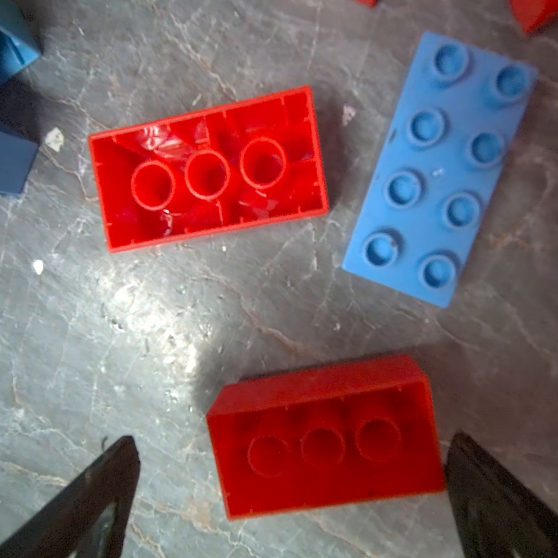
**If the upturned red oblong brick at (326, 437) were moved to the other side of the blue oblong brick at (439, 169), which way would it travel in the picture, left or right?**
right

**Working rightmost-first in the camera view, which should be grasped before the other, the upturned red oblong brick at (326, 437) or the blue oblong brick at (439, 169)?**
the blue oblong brick

